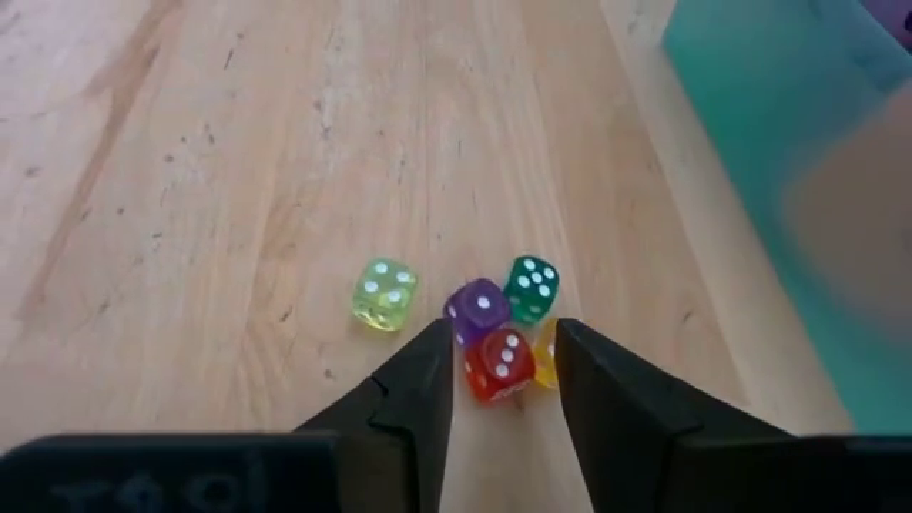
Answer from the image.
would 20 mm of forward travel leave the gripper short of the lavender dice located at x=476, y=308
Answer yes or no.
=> No.
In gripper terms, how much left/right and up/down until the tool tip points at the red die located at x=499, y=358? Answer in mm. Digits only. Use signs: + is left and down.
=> [0, 6]
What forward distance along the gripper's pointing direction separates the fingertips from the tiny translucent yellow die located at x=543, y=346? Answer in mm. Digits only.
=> 12
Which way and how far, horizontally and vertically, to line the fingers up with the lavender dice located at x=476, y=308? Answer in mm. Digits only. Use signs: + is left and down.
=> [6, -3]
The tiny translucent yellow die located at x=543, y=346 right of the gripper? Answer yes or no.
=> Yes.
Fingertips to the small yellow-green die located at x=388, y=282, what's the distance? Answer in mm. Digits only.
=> 31
